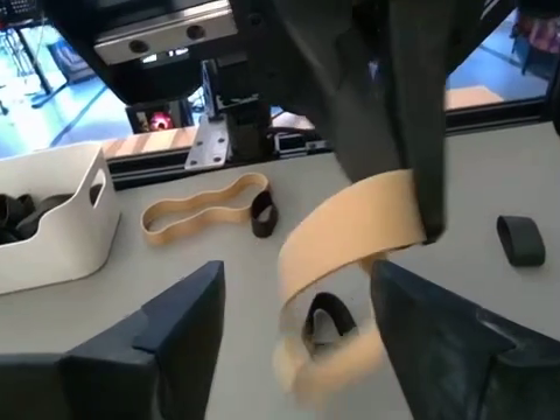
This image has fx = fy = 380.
depth from camera for the surface at <532, 182>
Give it in m. Tell me briefly.
Answer: 0.373 metres or so.
Give the 3D distance separating the surface at <420, 375> and the surface at <496, 188>. Give it in m. Tell me briefly.
Answer: Looks like 0.347 metres.
Give the depth of the surface at <456, 222> relative to the camera. Give it in m. Tell me briefly.
Answer: About 0.341 metres from the camera.
Find the depth of the surface at <359, 103>. Give it in m. Tell me briefly.
Answer: Roughly 0.091 metres.
distance from camera to the surface at <167, 47> (m)? Answer in a sentence.
Answer: It's 0.128 metres away.
Estimate how far from the lens the surface at <207, 386> is. Give it in m. Tell me briefly.
Answer: Somewhere near 0.086 metres.
Which has the lower depth value, the surface at <496, 188> or the surface at <420, 375>? Tell me briefly.
Answer: The surface at <420, 375>, I think.
